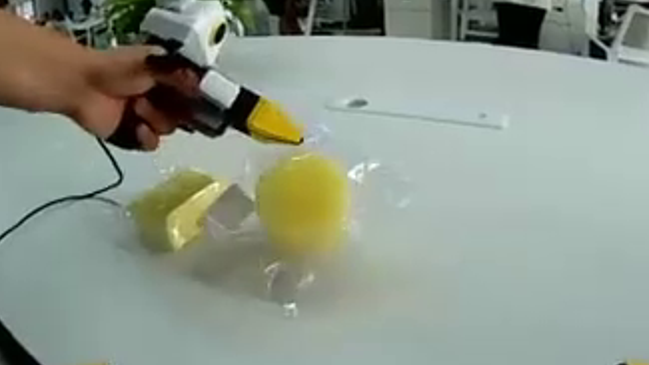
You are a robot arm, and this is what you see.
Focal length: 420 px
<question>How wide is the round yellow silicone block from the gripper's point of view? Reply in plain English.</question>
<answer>Around 7.5 centimeters across.</answer>
